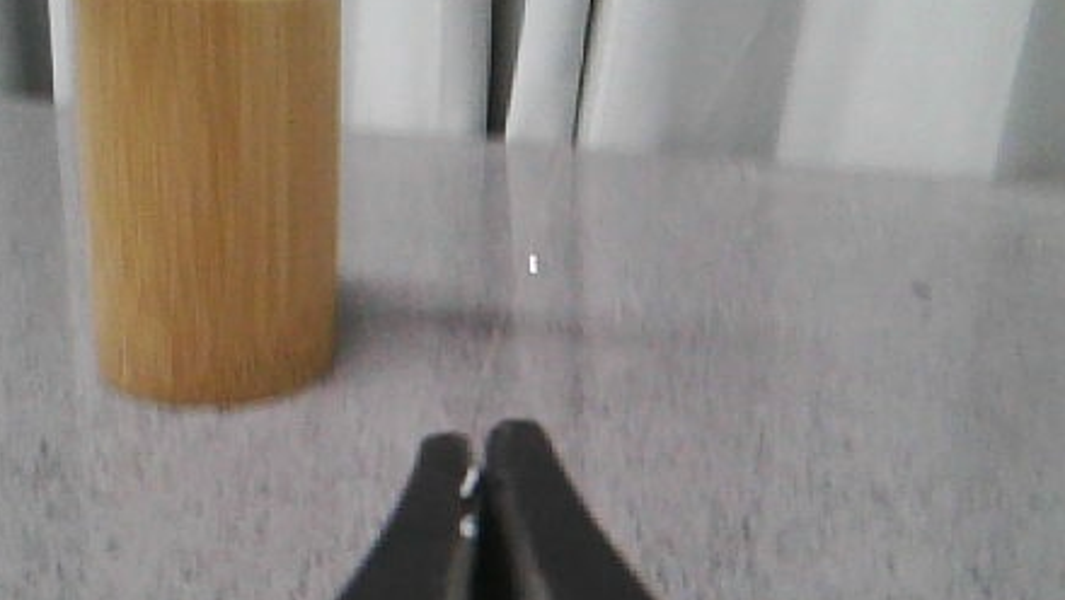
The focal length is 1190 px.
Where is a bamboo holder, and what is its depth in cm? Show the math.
Position in the image: (209, 61)
Edge pixels: (83, 179), (337, 179)
Size in the image = 337 - 83 = 254 px
Real size ≈ 7.6 cm
Depth = focal length * real size / size in the image = 1190 * 7.6 / 254 = 35.6 cm
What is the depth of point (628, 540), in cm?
31.7
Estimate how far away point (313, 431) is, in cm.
36.4
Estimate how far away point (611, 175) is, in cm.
64.3
